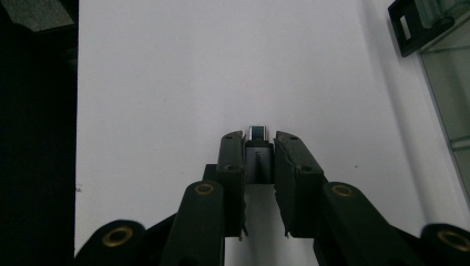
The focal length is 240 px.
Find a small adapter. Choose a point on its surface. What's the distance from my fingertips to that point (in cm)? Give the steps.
Where the fingertips would meet: at (253, 146), depth ≈ 11.2 cm
Small adapter: at (258, 146), depth ≈ 8.9 cm
Ahead = object depth - fingertip depth = 8.9 - 11.2 = -2.3 cm
Right of the fingertips ≈ 0.0 cm
Down from the fingertips ≈ -0.1 cm
Distance = √(ahead² + right² + down²) = √((-2.3)² + 0.0² + (-0.1)²) = 2.3 cm
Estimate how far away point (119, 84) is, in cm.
12.5
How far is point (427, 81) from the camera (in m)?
0.118
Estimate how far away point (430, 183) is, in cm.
10.9
